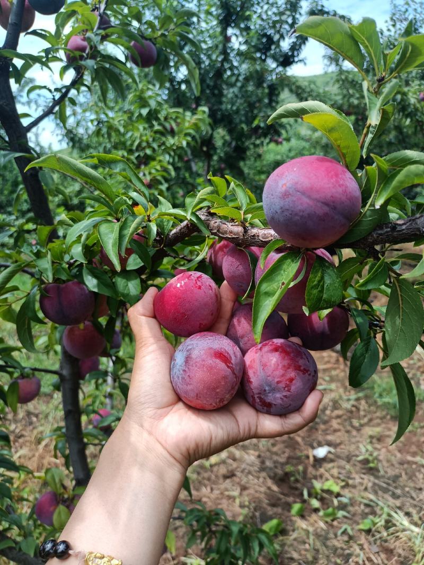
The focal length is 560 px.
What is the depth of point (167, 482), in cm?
44.7
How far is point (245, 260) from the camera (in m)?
0.427
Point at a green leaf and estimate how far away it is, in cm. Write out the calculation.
Pixel: (325, 126)
Edge pixels: (290, 103), (359, 152)
Size in the image = √((359 - 290)² + (152 - 103)²) = 85 px
Real size ≈ 5.0 cm
Distance = focal length · real size / size in the image = 560 · 5.0 / 85 = 32.9 cm
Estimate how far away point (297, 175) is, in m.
0.333
